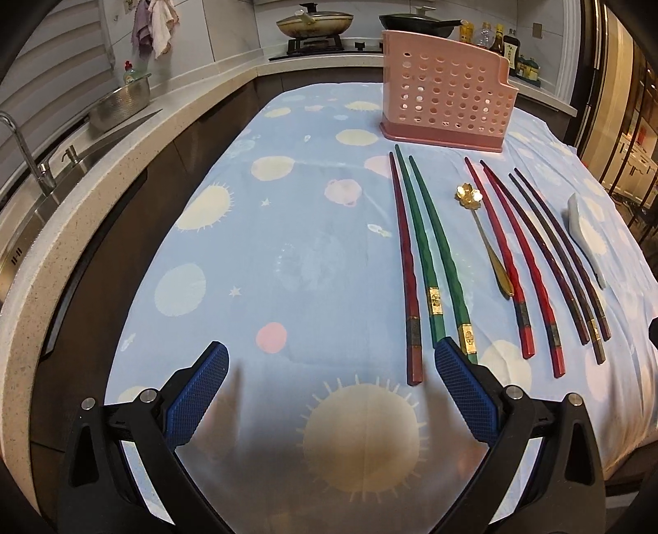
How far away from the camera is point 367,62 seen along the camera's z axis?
598mm

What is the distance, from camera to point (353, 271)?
0.169 m

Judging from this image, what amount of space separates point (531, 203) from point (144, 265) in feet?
1.699

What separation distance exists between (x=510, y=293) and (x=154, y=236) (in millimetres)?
452

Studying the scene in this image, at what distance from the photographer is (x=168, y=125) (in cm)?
31.0

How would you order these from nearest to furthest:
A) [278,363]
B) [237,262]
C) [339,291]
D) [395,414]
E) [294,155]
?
[395,414]
[278,363]
[339,291]
[237,262]
[294,155]

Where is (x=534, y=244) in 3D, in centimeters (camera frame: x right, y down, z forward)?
(18.6, -2.1, 17.4)

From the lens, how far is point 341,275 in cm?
16.8

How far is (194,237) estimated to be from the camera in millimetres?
202

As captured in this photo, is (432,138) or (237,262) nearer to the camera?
(237,262)

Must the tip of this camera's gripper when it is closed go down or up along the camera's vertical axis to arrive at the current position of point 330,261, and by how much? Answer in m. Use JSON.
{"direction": "up", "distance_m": 0.039}

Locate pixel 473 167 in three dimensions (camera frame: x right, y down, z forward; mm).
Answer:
(164, -114, 241)

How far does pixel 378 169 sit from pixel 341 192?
0.055m

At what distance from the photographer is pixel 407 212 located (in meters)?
0.201

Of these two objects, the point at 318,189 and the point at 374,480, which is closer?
the point at 374,480

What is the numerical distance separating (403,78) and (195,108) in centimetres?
38.9

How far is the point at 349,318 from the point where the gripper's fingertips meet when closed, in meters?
0.022

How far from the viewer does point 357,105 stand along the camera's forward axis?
374 mm

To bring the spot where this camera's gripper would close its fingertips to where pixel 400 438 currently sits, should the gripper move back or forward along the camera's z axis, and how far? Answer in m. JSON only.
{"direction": "back", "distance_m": 0.027}

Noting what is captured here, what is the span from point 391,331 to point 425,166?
192 millimetres

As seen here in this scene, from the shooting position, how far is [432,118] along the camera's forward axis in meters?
0.257

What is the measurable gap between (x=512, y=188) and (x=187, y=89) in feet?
2.684

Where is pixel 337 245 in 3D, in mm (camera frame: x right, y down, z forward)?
(6, -16, 184)

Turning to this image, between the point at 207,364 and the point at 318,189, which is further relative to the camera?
the point at 318,189

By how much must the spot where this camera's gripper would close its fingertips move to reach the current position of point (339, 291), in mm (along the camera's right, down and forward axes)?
(7, -19, 30)

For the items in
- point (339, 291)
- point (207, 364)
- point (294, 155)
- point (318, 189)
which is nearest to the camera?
point (207, 364)

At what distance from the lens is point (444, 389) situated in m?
0.117
